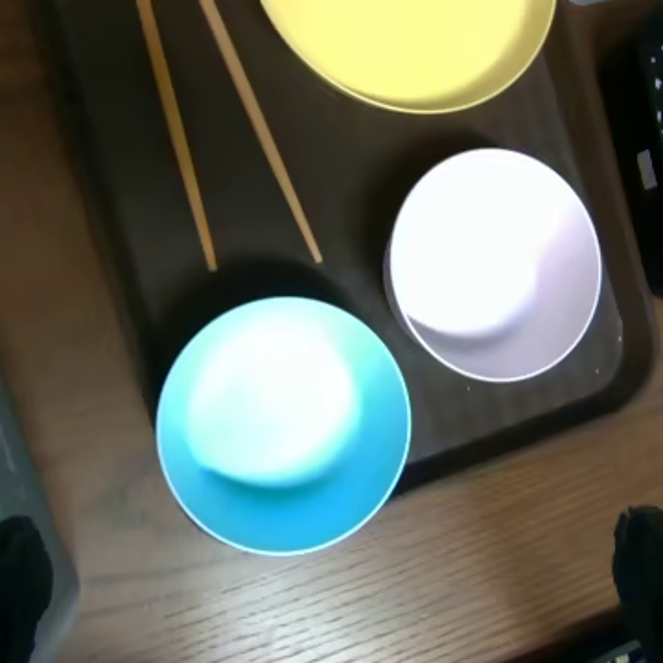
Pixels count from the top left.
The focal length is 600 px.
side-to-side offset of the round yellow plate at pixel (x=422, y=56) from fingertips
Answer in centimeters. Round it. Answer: Right by 6 cm
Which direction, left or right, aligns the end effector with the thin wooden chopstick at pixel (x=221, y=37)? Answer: Left
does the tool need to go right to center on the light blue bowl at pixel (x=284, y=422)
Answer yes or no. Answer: No
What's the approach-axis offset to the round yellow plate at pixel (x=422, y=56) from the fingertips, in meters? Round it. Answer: 0.31 m
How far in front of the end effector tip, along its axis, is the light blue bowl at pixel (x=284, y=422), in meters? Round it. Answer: 0.20 m
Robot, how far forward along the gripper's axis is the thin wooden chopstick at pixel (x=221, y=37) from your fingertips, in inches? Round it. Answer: 11 in
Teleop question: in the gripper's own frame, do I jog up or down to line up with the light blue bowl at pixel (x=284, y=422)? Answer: Down
